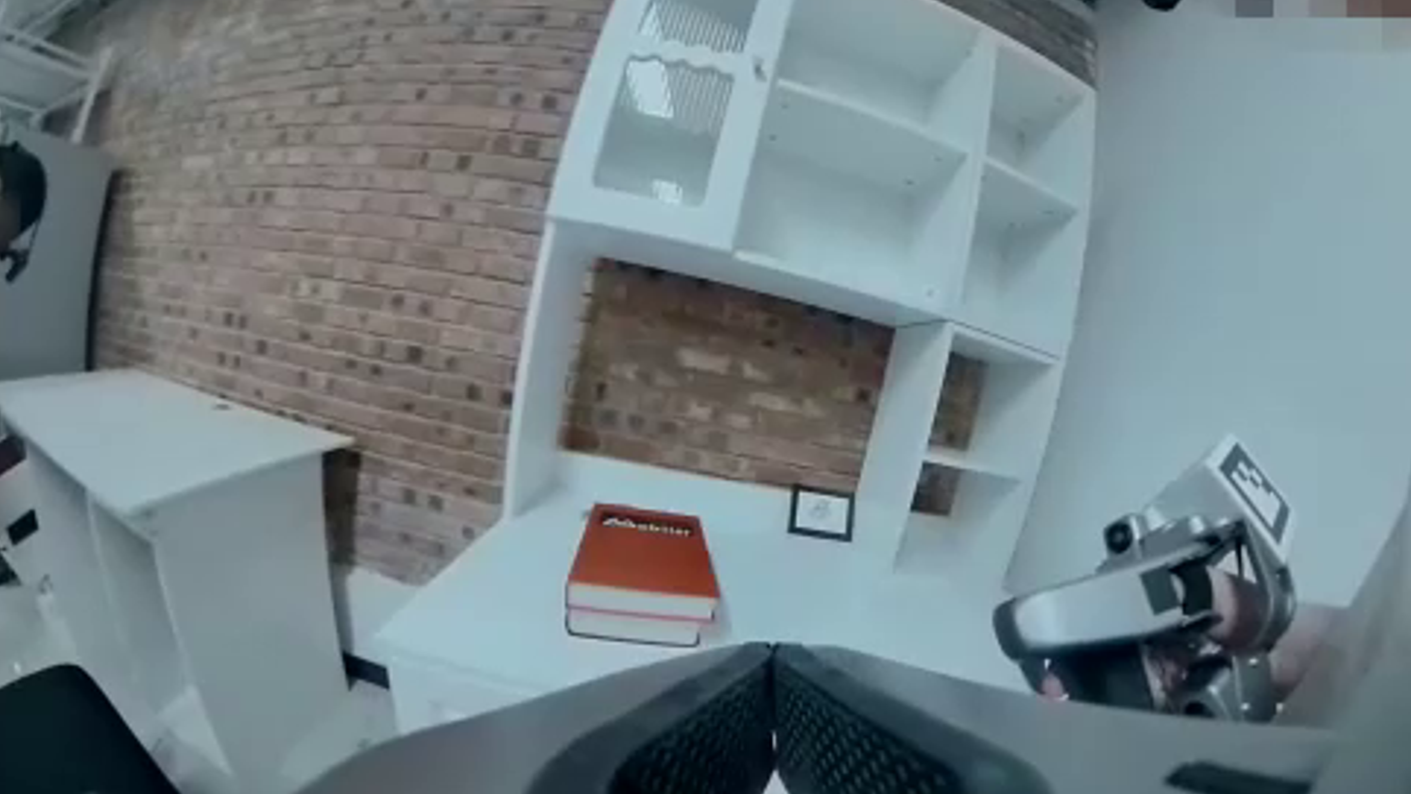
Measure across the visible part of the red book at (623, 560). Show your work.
True span ≈ 16.4 cm
Endpoints: (575, 554), (712, 571)
Span in pixels = sqrt((712 - 575)^2 + (571 - 554)^2) = 138 px
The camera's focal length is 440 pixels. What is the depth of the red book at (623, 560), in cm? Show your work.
Distance = focal length * true span / span in pixels = 440 * 16.4 / 138 = 52.3 cm
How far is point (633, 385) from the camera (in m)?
0.98
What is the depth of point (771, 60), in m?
0.61
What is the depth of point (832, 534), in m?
0.97
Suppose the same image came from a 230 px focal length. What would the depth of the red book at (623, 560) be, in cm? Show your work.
Distance = focal length * true span / span in pixels = 230 * 16.4 / 138 = 27.3 cm
